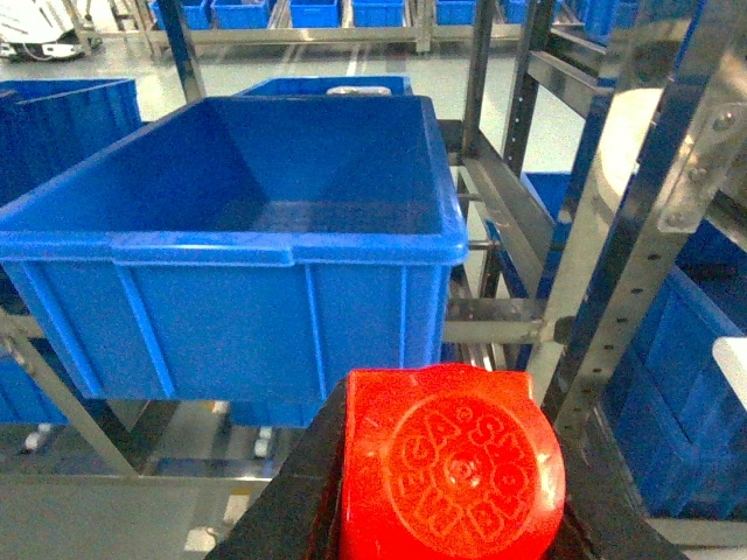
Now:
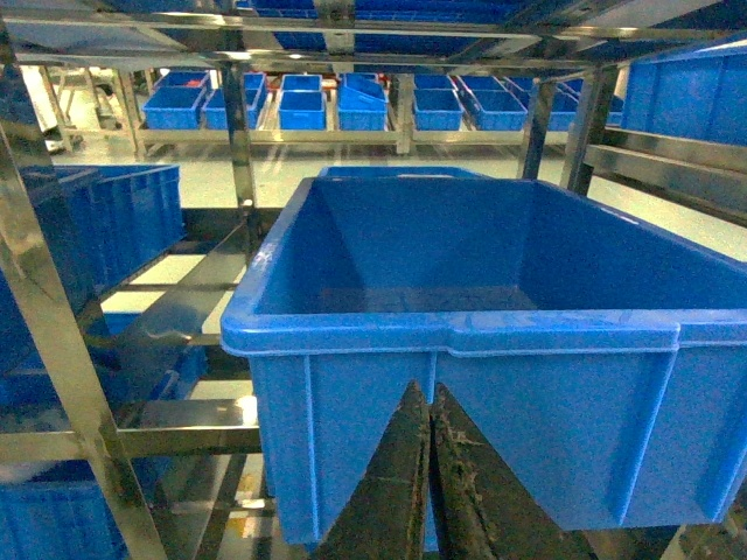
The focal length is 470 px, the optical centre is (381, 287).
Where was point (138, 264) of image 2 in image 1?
hidden
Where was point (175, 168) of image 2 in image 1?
[131, 81]
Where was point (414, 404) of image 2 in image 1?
on the gripper
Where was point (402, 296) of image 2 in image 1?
[296, 209]
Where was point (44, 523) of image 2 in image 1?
[21, 387]
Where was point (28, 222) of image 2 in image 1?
out of view
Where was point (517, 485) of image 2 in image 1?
on the gripper
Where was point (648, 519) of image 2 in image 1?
hidden
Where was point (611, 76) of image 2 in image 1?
out of view
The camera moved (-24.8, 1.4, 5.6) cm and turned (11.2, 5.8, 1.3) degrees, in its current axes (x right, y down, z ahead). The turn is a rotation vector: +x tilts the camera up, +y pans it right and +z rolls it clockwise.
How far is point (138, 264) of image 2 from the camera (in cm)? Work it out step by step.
Match in image 1: hidden, so can't triangulate
Depth ≈ 84.0 cm
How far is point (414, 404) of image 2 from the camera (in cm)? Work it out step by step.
Match in image 1: it moves with the camera, so can't triangulate
Depth ≈ 8.7 cm
